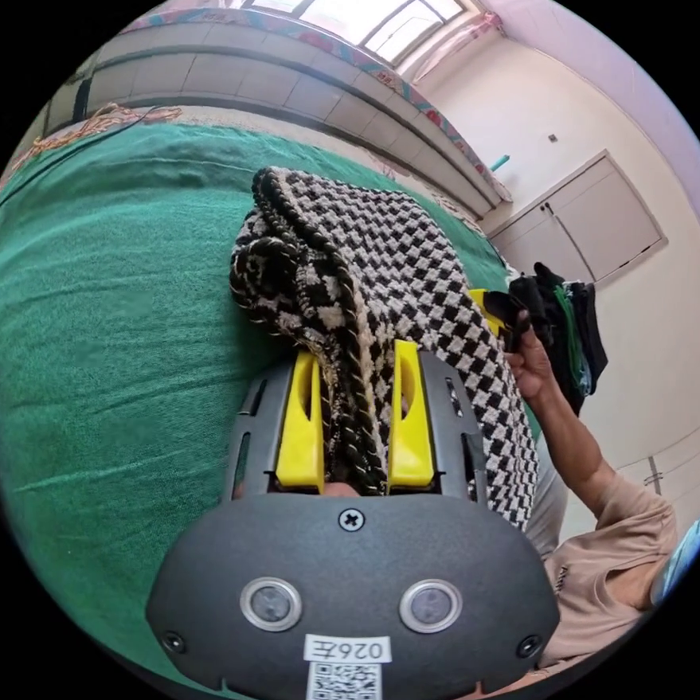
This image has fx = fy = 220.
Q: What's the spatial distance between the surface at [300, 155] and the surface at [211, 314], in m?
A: 0.407 meters
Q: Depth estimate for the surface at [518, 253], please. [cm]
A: 220.1 centimeters
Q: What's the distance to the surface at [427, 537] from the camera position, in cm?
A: 4.2 centimeters
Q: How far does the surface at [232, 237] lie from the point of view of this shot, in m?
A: 0.222 meters
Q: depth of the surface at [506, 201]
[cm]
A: 207.9 centimeters
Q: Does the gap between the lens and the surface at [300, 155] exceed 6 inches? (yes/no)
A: yes
